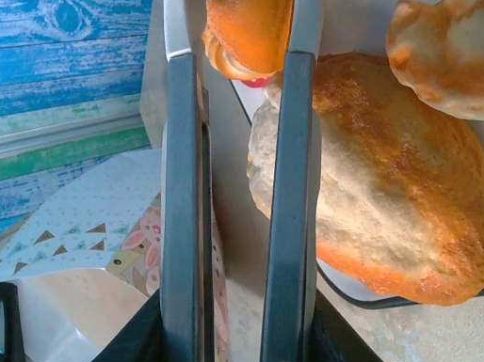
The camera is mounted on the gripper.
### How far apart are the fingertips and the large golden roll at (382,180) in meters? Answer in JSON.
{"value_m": 0.072}

